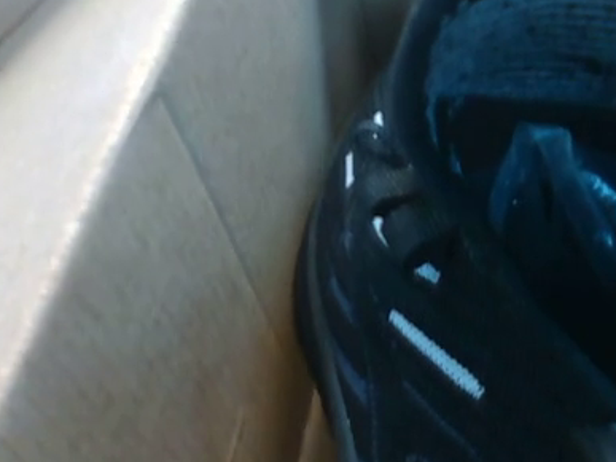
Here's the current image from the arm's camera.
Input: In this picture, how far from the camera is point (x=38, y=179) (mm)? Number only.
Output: 200
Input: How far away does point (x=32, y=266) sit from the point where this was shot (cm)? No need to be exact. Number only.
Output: 17
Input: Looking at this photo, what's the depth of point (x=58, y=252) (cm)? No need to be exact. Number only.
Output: 16
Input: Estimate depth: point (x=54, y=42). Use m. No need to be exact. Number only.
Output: 0.28
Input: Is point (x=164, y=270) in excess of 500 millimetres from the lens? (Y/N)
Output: N
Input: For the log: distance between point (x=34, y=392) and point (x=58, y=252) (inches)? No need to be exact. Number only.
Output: 1
